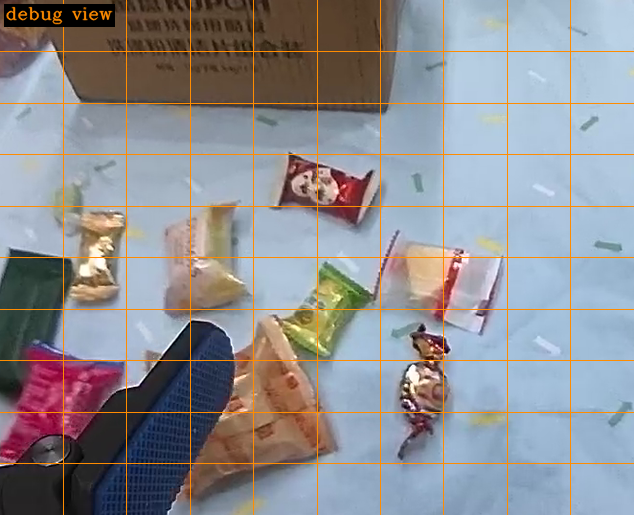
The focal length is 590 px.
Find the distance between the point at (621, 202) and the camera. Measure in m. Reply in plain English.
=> The point at (621, 202) lies at roughly 0.303 m from the camera.
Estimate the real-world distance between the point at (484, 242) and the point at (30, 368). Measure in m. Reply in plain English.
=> The vector from the point at (484, 242) to the point at (30, 368) has a length of 0.258 m.
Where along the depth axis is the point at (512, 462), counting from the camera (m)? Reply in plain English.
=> The depth of the point at (512, 462) is 0.246 m.
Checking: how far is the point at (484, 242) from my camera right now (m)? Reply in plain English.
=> The range from the camera to the point at (484, 242) is 0.305 m.
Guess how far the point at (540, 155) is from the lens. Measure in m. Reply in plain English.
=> The point at (540, 155) has a depth from the camera of 0.329 m.
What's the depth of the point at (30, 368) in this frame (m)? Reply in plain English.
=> Measured from the camera, the point at (30, 368) is 0.294 m away.
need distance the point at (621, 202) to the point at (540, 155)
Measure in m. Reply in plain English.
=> In the real scene, the point at (621, 202) and the point at (540, 155) are separated by 0.057 m, point to point.
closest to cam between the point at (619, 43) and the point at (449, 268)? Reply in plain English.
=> Depth-wise, of the point at (619, 43) and the point at (449, 268), the nearer is the point at (449, 268).
